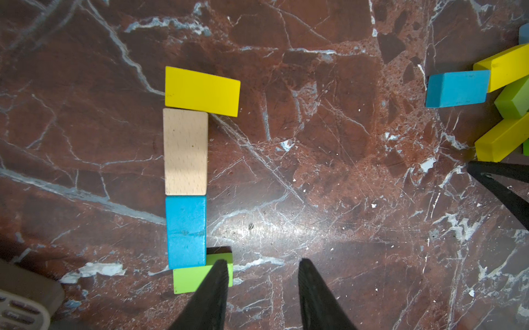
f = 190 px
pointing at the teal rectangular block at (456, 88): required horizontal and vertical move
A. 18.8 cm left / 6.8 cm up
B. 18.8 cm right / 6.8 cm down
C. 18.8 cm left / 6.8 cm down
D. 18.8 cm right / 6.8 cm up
D. 18.8 cm right / 6.8 cm up
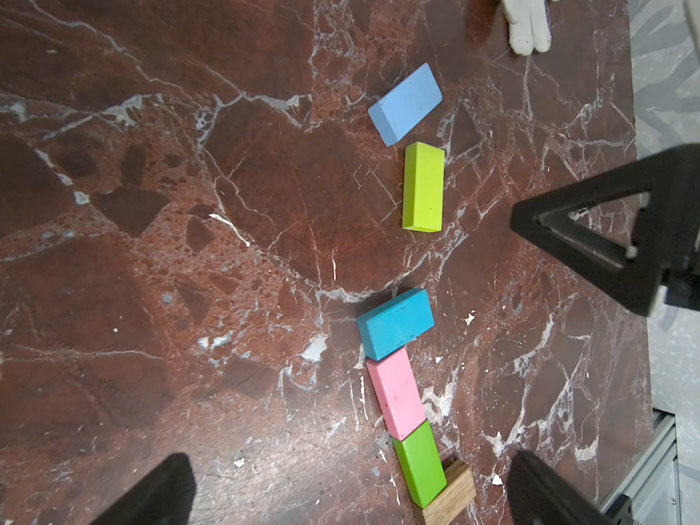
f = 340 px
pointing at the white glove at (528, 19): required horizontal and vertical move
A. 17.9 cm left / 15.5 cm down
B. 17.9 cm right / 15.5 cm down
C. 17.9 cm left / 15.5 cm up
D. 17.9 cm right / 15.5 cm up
D. 17.9 cm right / 15.5 cm up
